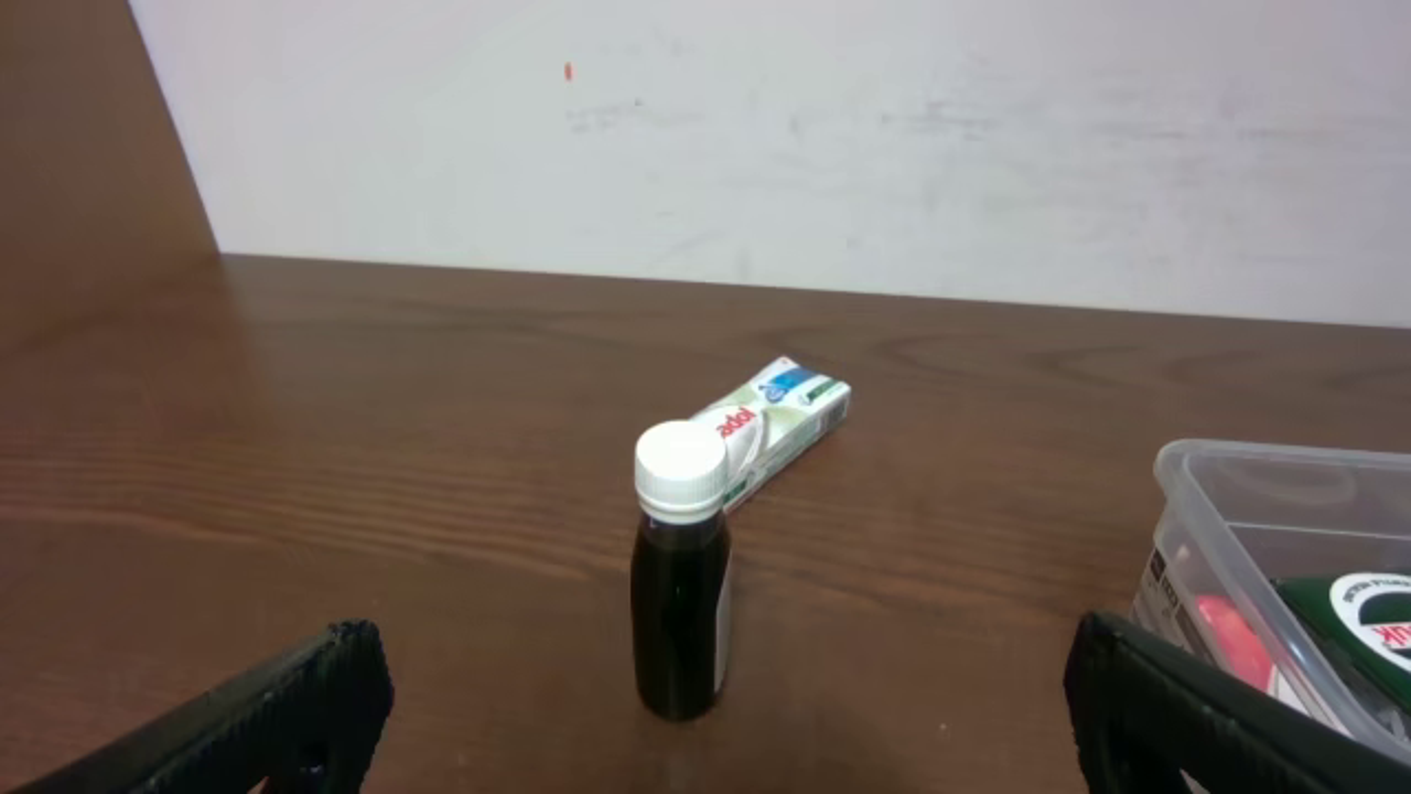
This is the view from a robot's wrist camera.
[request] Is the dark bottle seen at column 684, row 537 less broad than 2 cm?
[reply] No
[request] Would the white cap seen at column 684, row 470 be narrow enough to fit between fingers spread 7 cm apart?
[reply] Yes
